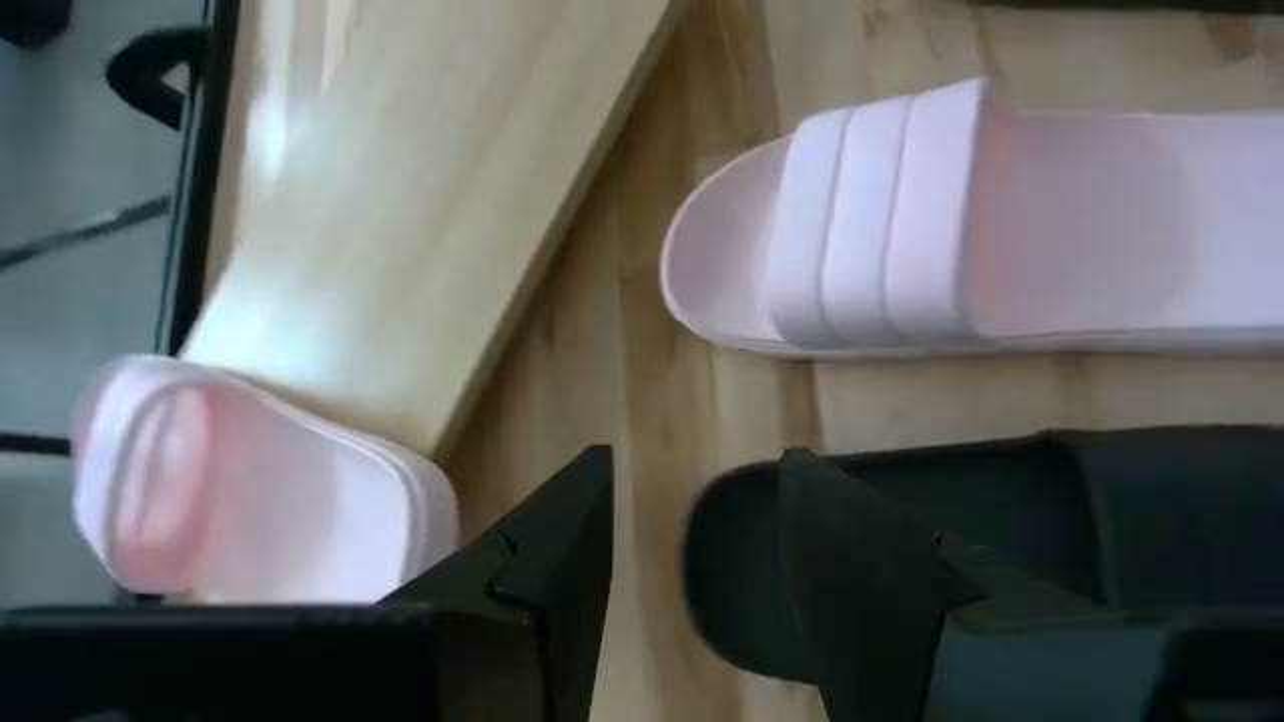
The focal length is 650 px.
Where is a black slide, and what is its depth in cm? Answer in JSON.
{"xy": [1134, 514], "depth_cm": 20.0}
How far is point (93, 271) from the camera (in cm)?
218.3
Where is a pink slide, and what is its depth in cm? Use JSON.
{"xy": [955, 223], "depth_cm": 20.6}
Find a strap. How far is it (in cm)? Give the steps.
Position in the image: (947, 111)
Edges: (929, 347), (940, 89)
Span in the image = √((940 - 929)² + (347 - 89)²) = 258 px
Real span ≈ 9.2 cm
Depth = focal length · real span / span in the image = 650 · 9.2 / 258 = 23.2 cm
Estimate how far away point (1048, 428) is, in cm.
24.4
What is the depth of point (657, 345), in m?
0.313
